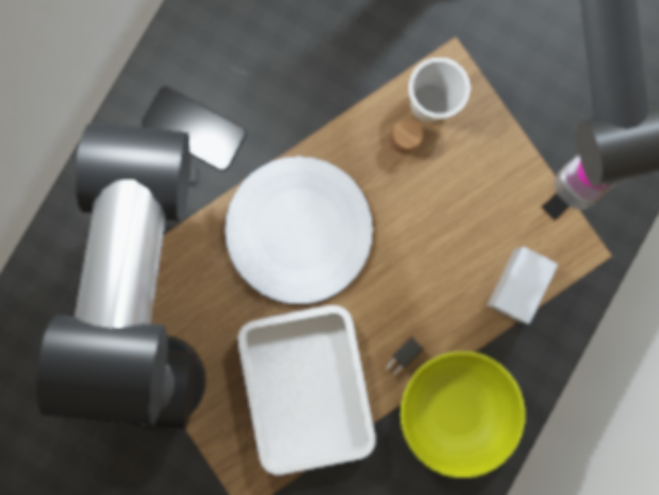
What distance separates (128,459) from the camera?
4.534 ft

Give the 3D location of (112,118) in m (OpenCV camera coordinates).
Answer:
(-0.320, -0.190, 1.406)

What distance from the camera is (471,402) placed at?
139.5cm

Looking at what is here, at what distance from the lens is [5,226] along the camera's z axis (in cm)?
220.5

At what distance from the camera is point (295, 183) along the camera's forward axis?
4.596 feet

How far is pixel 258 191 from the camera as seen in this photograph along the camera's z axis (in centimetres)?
139.4

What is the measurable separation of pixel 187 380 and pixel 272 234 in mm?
264

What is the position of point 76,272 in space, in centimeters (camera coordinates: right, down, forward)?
(-36.8, 3.7, 139.3)

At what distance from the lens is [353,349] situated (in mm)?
1348

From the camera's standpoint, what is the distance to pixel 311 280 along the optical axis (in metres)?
1.391

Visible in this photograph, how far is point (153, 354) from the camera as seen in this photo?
3.065ft

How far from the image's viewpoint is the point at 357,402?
1.391 m

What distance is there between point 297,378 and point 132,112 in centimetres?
45.7

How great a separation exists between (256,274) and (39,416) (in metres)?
0.371

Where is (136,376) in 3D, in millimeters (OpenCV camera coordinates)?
(-185, 124, 927)
